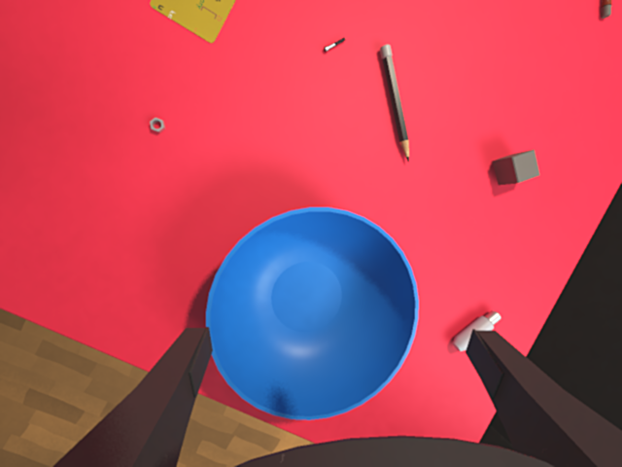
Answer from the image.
After going 10 cm forward, am I still short of the bolt? (Y/N)
Y
What's the lateral misalignment of the cube relative to the jaws in cm?
right by 18
Would the gripper still be short of the nut after advancing 9 cm in the direction it points? (Y/N)
Y
Can you confirm the jaws are lined up with the pencil located at [395, 98] to within 4 cm? (Y/N)
N
Left/right offset of the nut with respect to the end effector in cm?
left by 14
How far laterally do the gripper fingers have to travel to be aligned with the plug in cm?
right by 16
The spot at [282, 270] right of the gripper? (Y/N)
N
Say whether the arm needs to shift left or right to align with the spot at [573, 250].
right
